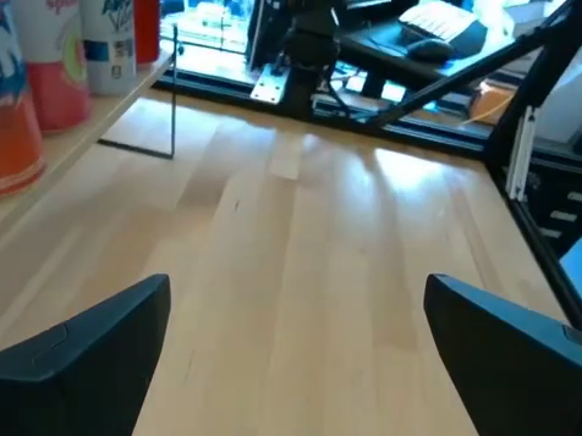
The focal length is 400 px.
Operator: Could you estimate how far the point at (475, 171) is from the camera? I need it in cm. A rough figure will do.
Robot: Depth: 70 cm.
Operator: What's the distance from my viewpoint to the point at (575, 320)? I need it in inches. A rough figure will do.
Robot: The depth is 19 in.
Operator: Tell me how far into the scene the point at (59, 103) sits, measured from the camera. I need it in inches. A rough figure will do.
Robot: 11 in.
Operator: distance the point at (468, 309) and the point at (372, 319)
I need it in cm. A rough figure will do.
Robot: The distance is about 33 cm.
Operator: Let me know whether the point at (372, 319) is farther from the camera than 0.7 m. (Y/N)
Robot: N
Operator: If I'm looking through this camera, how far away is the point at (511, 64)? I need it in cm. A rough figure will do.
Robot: 69 cm, roughly.
